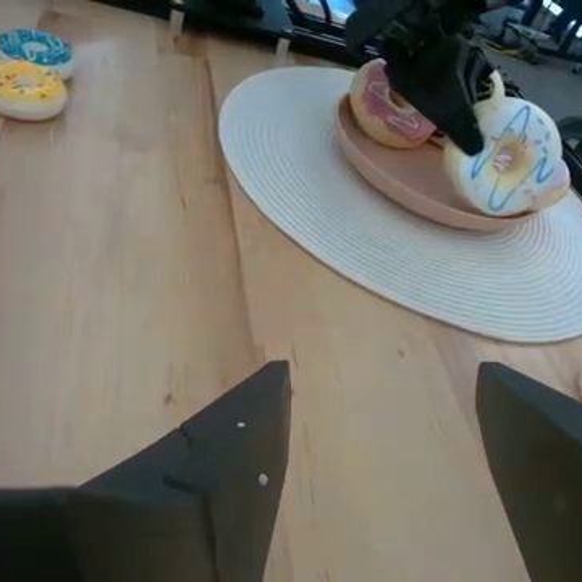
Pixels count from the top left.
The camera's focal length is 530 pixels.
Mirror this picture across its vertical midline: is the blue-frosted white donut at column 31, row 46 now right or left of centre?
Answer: right
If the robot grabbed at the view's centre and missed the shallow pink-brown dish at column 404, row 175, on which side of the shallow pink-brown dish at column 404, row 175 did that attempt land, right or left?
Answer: left
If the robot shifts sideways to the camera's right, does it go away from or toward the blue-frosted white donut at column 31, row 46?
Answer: away from
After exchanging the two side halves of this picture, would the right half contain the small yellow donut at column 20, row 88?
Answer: yes
